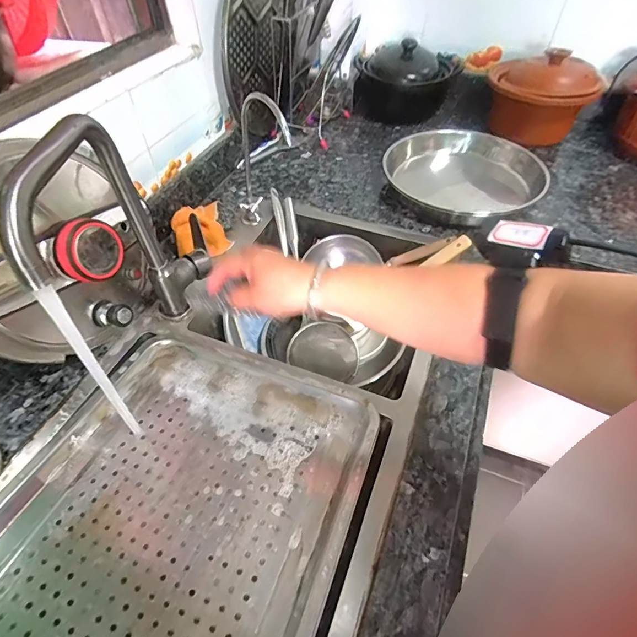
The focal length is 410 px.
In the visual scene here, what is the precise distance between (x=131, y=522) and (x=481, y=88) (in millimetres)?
1062

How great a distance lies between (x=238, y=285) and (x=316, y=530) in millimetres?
267

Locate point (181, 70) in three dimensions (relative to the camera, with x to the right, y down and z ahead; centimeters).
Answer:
(-22.7, -41.0, 67.1)

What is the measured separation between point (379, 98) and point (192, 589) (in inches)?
41.42

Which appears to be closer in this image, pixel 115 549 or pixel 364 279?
pixel 364 279

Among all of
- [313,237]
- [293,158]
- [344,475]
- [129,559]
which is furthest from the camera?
[293,158]

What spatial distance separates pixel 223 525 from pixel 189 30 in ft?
2.488

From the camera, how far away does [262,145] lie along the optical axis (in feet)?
3.052

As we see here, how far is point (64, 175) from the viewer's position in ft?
2.108

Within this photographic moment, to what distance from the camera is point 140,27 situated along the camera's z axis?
0.710 meters

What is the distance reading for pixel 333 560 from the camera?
1.266 feet

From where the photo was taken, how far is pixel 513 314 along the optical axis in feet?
1.021

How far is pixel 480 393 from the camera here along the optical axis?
52.3 cm

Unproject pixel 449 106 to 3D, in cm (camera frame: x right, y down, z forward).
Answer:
(32.9, -53.5, 102.9)

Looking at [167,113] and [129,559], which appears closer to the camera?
[129,559]

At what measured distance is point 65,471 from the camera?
452 mm

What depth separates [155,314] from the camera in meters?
0.615

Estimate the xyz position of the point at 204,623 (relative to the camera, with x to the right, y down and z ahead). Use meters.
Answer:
(-0.101, 0.269, 0.358)

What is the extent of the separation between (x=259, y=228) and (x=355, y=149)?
0.339 meters

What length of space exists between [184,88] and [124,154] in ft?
0.588

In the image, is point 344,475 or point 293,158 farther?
point 293,158

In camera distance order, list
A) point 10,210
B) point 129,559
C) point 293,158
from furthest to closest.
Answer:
point 293,158 > point 129,559 > point 10,210

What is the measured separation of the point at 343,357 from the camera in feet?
2.232
